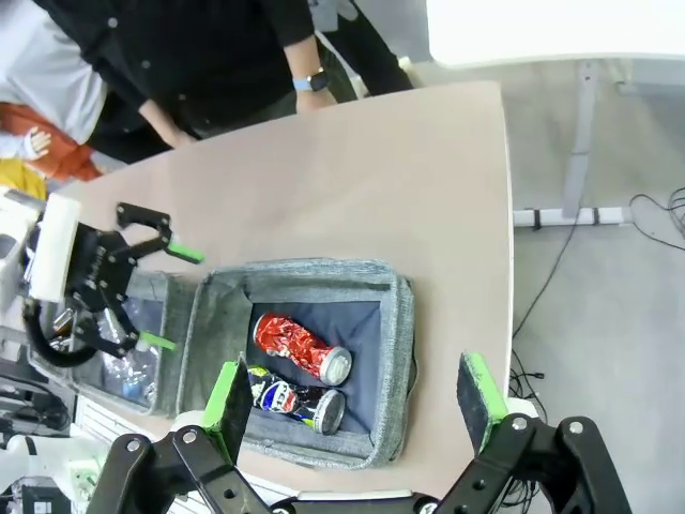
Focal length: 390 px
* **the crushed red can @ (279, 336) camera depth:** 18.9 inches
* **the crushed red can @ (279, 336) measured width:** 1.7 inches
